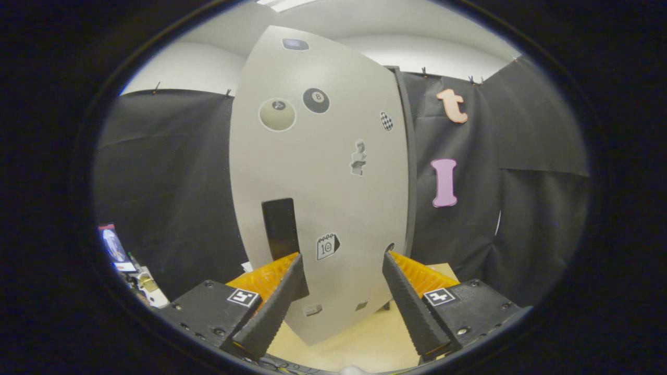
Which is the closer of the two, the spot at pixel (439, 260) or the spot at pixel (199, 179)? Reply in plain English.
It's the spot at pixel (199, 179).
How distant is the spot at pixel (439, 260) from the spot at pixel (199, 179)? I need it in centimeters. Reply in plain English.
Estimated: 188.8 centimetres.
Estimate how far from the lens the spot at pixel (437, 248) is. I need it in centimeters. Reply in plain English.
It's 104.7 centimetres away.
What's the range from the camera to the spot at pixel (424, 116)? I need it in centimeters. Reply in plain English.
Roughly 97.6 centimetres from the viewpoint.
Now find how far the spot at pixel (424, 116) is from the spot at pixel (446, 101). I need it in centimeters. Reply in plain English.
The distance is about 26.8 centimetres.
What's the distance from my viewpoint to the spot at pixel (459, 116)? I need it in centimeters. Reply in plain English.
It's 89.3 centimetres away.
